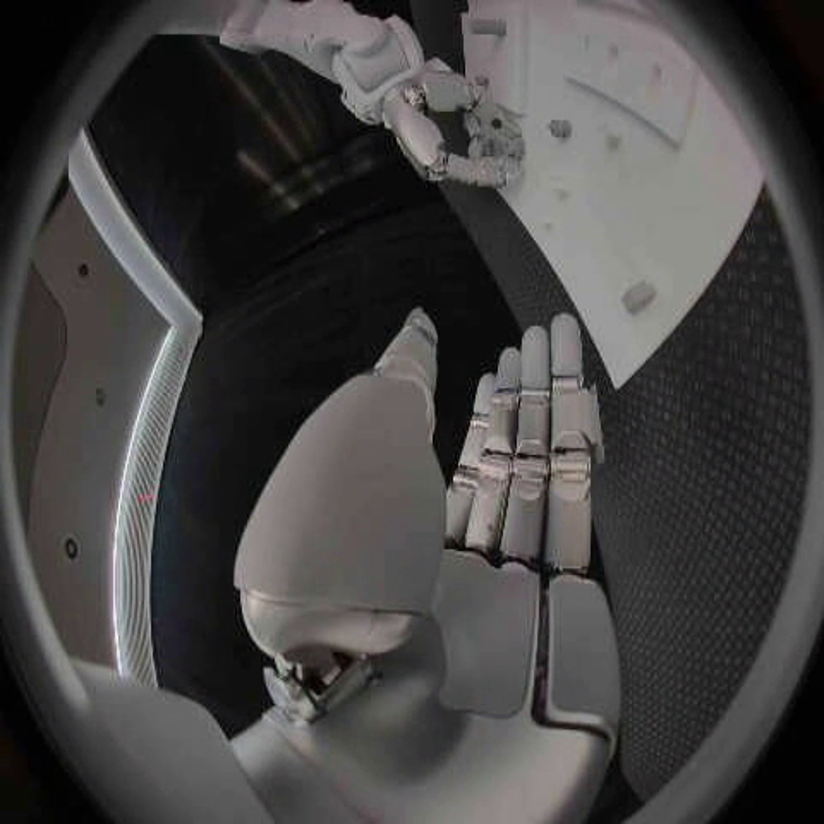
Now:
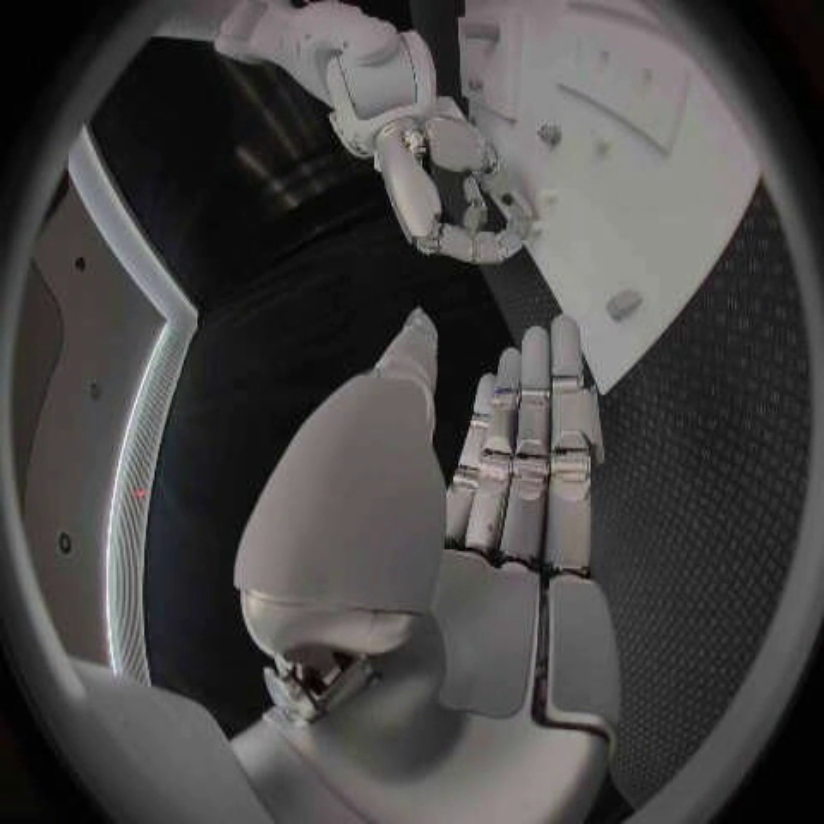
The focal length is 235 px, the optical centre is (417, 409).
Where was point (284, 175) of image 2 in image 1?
[285, 178]
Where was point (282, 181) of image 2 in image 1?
[283, 184]
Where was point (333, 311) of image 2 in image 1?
[336, 312]
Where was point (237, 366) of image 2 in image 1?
[240, 369]
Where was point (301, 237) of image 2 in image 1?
[302, 239]
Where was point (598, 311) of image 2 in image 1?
[612, 304]
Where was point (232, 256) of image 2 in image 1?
[234, 259]
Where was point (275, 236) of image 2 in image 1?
[276, 238]
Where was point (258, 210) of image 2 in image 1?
[259, 213]
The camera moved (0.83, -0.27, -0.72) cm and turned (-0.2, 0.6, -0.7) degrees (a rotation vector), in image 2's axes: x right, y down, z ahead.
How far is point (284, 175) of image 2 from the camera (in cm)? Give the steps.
Match in image 1: (285, 178)
Lens distortion: too large to triangulate
Depth ≈ 111.3 cm
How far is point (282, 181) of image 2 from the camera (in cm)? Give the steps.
Match in image 1: (283, 184)
Lens distortion: too large to triangulate
Depth ≈ 113.5 cm
